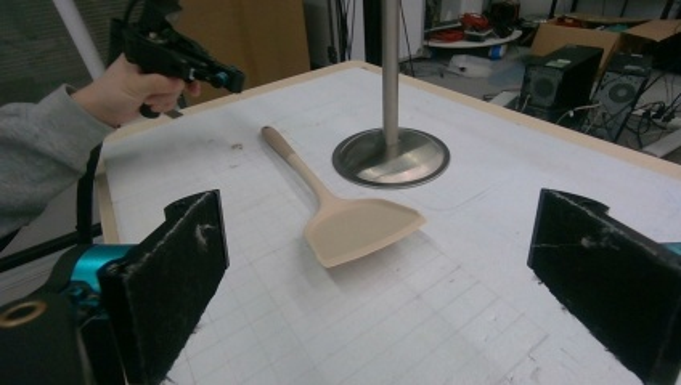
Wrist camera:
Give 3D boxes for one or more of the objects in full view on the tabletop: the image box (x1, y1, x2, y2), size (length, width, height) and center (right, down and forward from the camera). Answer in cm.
- beige spatula: [262, 127, 426, 268]; [17.3, 9.2, 3.2]; [-0.3, 1.0, 35.3] cm

